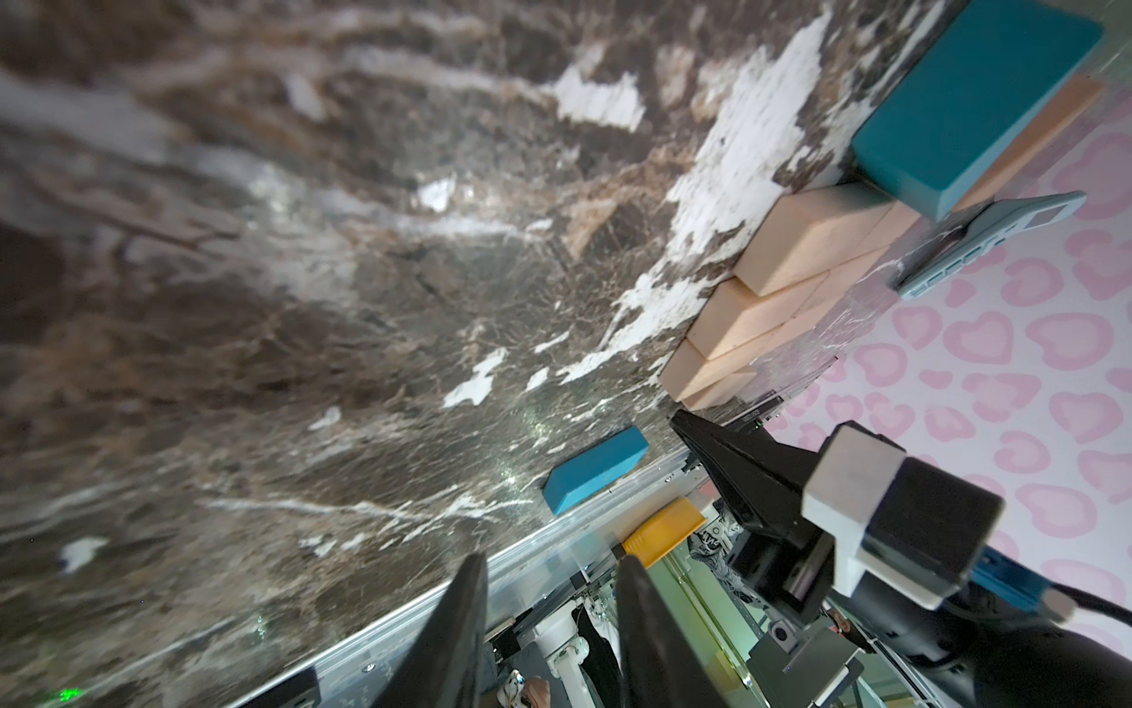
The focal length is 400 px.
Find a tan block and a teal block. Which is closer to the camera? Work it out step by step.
Tan block: at (811, 232), depth ≈ 12.5 cm
Teal block: at (591, 470), depth ≈ 20.9 cm
Comparison: 12.5 < 20.9
Closer: tan block
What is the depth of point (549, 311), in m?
0.101
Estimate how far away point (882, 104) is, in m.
0.121
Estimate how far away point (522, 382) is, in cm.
12.0
